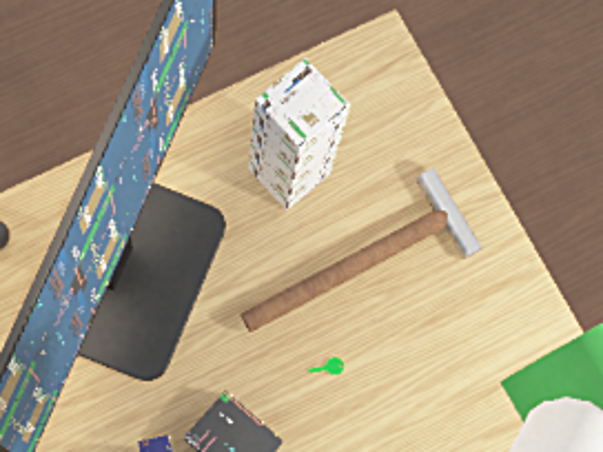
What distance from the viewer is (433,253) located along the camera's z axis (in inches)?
60.06

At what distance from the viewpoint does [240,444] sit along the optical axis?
142.2 cm

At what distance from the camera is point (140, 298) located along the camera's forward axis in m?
1.477

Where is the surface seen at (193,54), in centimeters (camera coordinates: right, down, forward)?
(-11.0, -17.6, 132.8)

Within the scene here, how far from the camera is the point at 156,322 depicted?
147.1cm

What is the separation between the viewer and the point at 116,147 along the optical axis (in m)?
1.119

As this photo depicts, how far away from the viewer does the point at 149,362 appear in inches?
57.41

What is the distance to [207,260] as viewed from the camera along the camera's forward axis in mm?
1494

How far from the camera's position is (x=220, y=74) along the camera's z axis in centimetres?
245.1

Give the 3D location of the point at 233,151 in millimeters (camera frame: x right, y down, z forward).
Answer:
(-81, -88, 1542)

